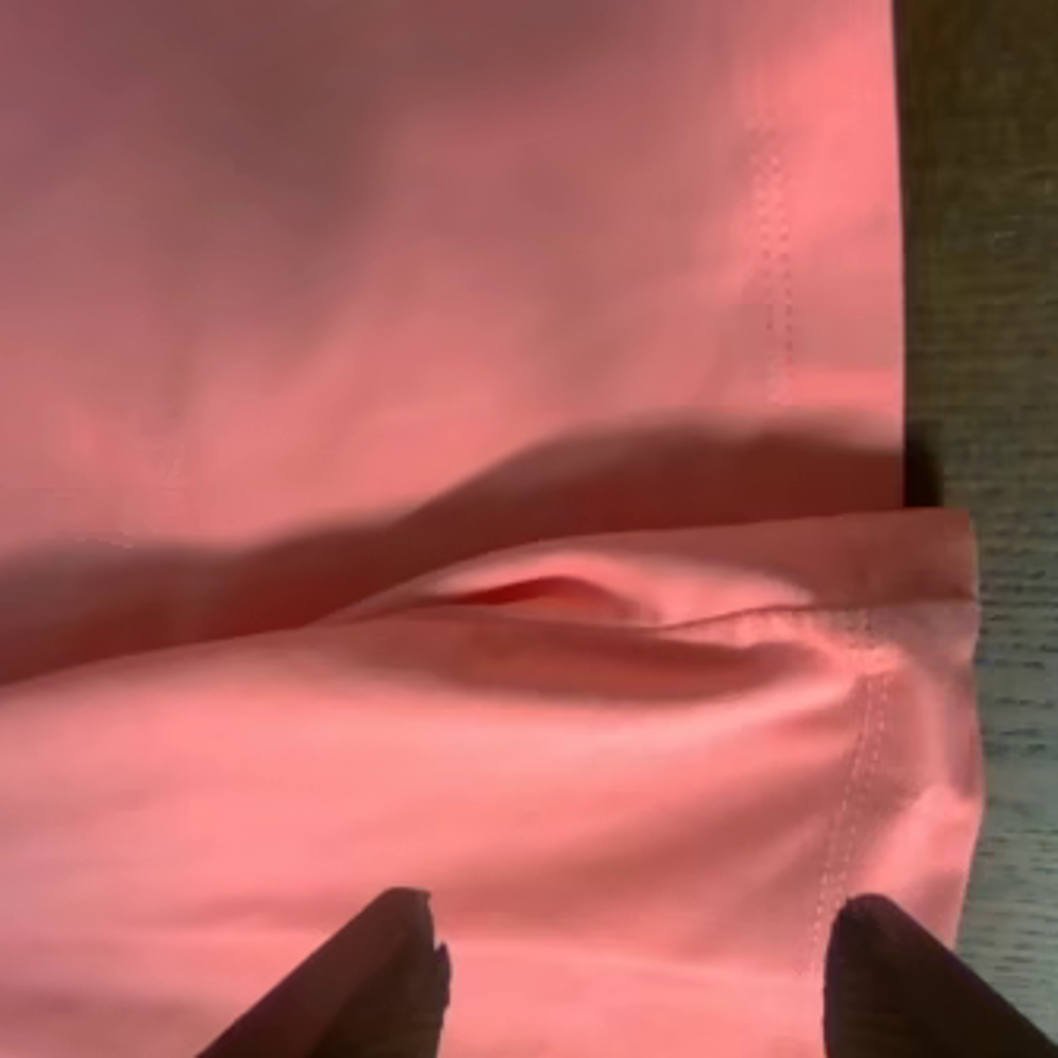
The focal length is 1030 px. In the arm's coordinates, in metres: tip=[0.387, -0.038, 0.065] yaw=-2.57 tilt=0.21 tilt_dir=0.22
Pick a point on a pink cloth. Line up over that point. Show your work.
Pink cloth: pixel (264, 362)
Where the gripper would land: (708, 688)
Error right in the picture ≈ -0.074 m
Error up in the picture ≈ 0.040 m
Picture right, in the arm's axes = (cos(yaw), sin(yaw)) = (cos(-2.57), sin(-2.57)) = (-0.841, -0.541)
Picture up, in the arm's axes = (-sin(yaw), cos(yaw)) = (0.541, -0.841)
Move = error right × picture right + error up × picture up = -0.074 × (-0.841, -0.541) + 0.040 × (0.541, -0.841) = (0.084, 0.006) m
Target = tip + move = (0.387, -0.038) + (0.084, 0.006) = (0.471, -0.032) m
Distance to move = √(0.084² + 0.006²) = 0.084 m
Lined up before moving (within 0.02 m)? 0.084 ≥ 0.02, so no
